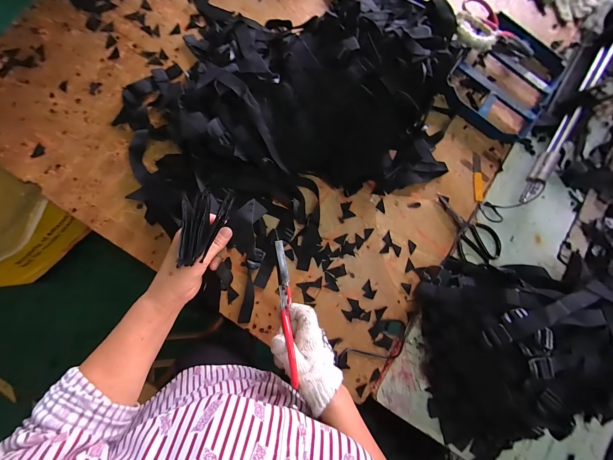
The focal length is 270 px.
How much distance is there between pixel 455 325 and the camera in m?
0.476

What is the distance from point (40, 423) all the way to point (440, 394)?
604mm

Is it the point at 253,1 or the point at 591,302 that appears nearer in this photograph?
the point at 591,302

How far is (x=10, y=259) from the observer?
89.0 cm

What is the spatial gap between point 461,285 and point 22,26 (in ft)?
3.272

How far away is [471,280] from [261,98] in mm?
514

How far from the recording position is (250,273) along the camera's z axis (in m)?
0.524

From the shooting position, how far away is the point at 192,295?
355mm

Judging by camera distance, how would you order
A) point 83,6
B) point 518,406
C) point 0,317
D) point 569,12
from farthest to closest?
1. point 0,317
2. point 569,12
3. point 83,6
4. point 518,406

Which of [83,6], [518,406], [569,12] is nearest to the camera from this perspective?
[518,406]

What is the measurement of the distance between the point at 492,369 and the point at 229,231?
0.463 m

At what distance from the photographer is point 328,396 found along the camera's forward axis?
1.131ft

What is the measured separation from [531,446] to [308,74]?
0.860m

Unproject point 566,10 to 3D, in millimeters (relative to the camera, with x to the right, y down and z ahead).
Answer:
(623, -525, 637)

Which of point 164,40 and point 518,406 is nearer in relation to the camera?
point 518,406

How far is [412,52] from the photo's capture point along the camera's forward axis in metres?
0.446

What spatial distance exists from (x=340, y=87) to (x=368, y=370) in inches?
21.27

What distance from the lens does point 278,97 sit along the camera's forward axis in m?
0.472

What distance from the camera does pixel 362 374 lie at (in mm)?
540

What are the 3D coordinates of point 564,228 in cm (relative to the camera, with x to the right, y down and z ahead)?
(57.7, -0.3, 59.5)

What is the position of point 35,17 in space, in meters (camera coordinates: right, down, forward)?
(-0.542, -0.423, 0.532)

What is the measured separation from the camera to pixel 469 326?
1.494ft
